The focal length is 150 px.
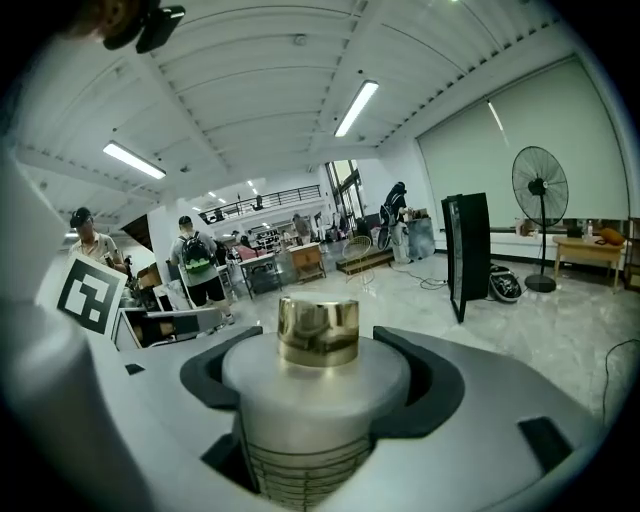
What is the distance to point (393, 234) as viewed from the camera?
262.5cm

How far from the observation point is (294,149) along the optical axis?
2.796m

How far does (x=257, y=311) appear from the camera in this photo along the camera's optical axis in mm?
2222

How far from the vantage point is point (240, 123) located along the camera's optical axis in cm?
161.3

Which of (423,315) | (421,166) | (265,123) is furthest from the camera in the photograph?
(421,166)

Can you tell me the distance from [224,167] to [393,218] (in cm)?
333.4

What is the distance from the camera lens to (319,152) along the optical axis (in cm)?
304.5

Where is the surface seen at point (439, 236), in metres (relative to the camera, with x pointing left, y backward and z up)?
(-2.455, -2.621, 0.327)

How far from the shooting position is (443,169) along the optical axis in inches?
85.94

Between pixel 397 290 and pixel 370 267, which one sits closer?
pixel 397 290

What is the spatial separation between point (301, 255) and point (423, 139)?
349.1cm

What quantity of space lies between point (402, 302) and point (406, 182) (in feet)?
9.170

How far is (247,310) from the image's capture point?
2308 mm

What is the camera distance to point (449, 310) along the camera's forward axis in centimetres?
111.0

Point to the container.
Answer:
[317,401]

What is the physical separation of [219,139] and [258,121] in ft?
2.231

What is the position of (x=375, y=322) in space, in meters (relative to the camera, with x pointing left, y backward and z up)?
(-0.543, -1.349, -0.685)

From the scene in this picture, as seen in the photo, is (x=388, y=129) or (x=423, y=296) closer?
(x=423, y=296)
